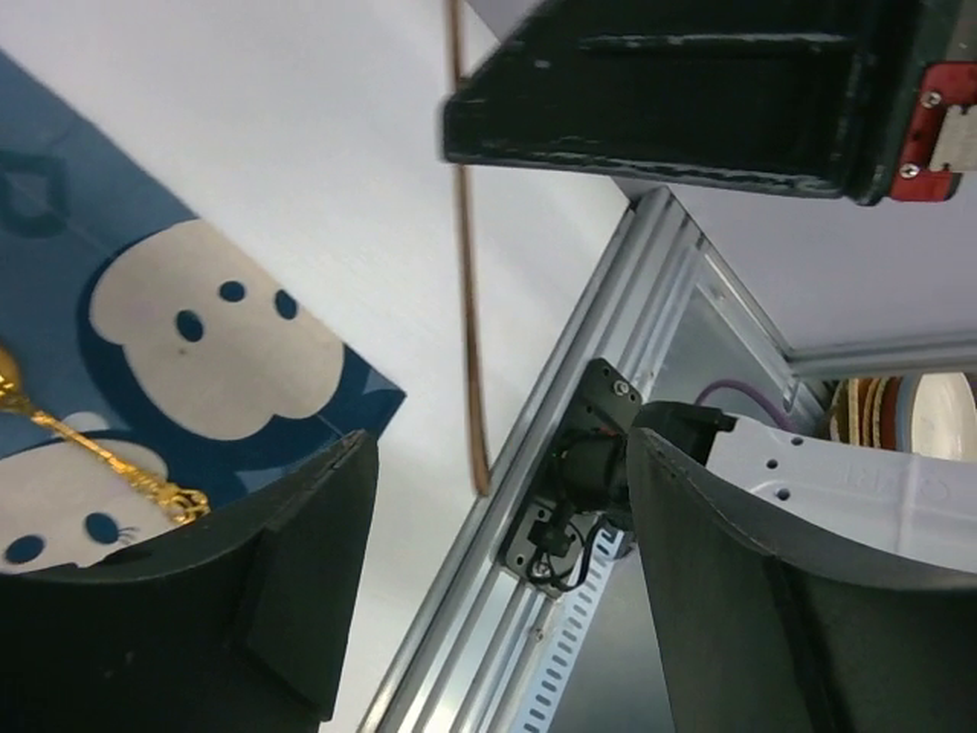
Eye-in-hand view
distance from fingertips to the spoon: 0.259 m
